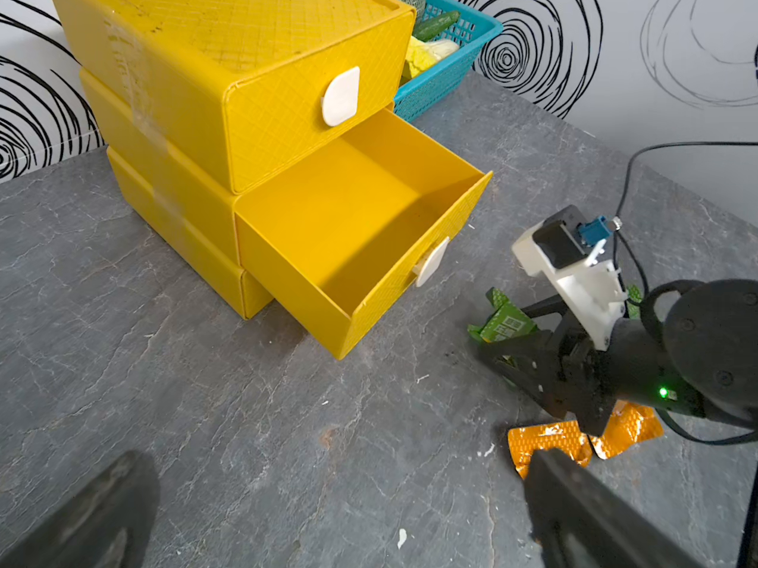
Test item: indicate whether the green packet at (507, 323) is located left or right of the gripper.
right

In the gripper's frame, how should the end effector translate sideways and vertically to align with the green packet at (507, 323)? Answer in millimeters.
155 mm to the right, 142 mm down

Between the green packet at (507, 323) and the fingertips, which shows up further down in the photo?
the fingertips

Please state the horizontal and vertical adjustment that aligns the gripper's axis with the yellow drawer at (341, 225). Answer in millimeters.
2 mm to the right, 62 mm down

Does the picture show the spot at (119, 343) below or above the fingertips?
above

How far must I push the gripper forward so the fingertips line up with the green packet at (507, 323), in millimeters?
232 mm

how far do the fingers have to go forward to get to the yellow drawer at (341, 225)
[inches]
10.2 in

